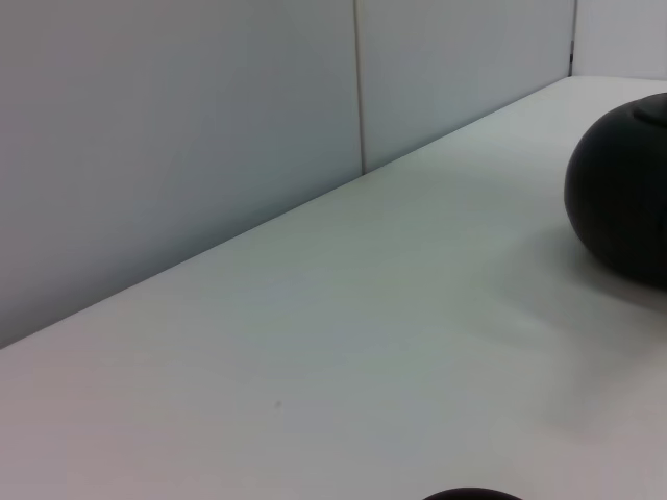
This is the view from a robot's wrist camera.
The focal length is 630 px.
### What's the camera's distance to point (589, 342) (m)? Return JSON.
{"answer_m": 0.303}

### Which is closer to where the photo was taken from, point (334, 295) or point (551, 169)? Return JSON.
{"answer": "point (334, 295)"}

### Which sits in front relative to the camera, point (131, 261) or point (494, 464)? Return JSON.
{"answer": "point (494, 464)"}

